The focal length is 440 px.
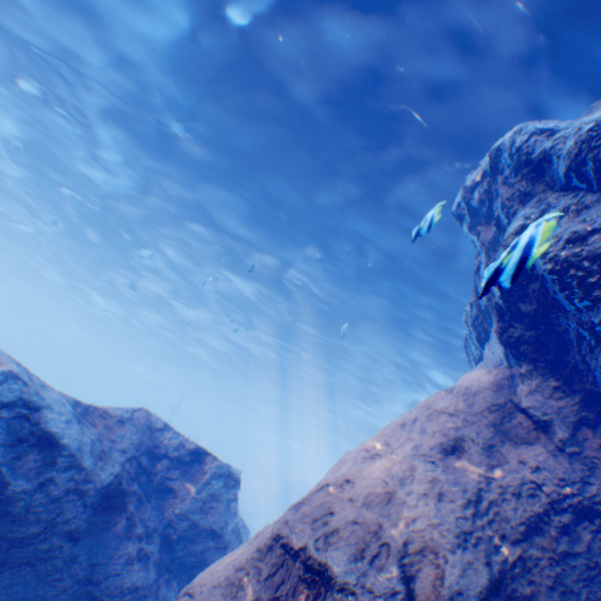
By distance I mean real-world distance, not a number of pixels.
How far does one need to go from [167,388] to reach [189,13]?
217 ft

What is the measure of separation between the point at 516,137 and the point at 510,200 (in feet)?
2.87

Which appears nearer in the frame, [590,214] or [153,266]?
[590,214]

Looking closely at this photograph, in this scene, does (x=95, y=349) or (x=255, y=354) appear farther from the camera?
(x=95, y=349)

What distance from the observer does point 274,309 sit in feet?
69.6

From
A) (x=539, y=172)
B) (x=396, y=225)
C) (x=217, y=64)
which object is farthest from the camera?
(x=396, y=225)

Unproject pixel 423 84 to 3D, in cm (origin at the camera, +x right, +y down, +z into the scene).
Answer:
(232, -403, 816)

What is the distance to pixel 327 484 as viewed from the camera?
524cm

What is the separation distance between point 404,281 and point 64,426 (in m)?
10.6

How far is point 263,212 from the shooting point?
1444 cm

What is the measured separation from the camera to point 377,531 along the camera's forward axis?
4.23 m

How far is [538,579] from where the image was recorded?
4153 mm

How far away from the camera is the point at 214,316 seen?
1046 inches

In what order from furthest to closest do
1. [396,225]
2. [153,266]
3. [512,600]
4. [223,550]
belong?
[153,266] > [396,225] > [223,550] > [512,600]

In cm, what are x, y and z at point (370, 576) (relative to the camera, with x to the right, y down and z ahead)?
(62, 243, 385)

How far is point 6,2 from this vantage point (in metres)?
11.6

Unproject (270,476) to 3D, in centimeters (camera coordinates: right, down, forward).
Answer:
(-277, 1703, 4288)

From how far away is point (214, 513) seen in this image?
7.62m

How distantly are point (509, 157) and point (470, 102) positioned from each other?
2811mm

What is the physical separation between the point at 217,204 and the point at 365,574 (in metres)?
13.3

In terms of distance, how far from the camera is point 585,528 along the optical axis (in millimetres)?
4438

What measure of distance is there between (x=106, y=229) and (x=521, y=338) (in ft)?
69.7

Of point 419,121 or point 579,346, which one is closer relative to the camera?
point 579,346
